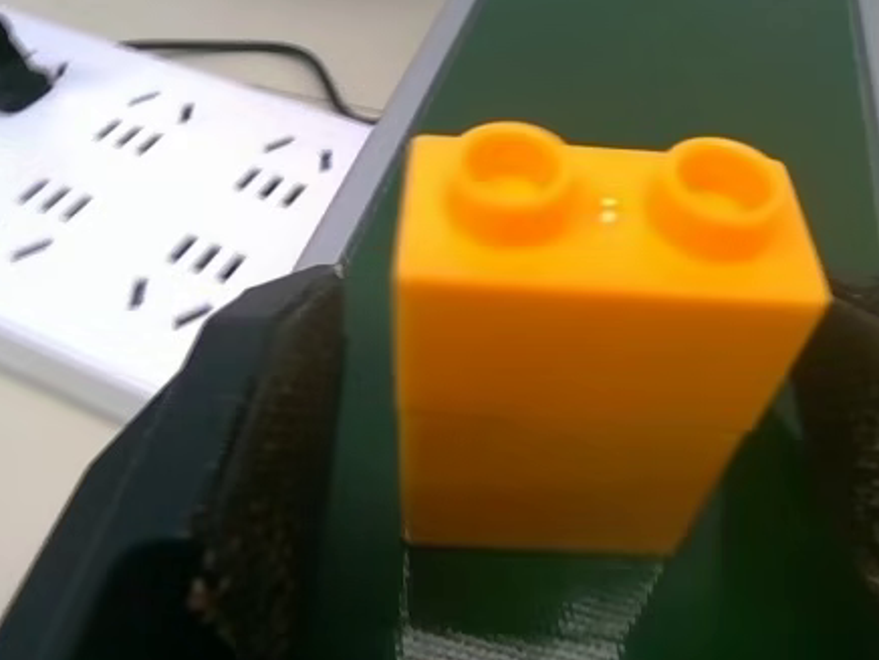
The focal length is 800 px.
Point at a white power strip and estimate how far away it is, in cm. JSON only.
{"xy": [73, 255], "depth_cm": 17.1}
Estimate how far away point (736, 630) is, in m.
0.086
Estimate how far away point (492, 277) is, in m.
0.067
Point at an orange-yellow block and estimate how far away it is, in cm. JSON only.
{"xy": [599, 338], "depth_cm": 7.0}
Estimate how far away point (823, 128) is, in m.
0.144
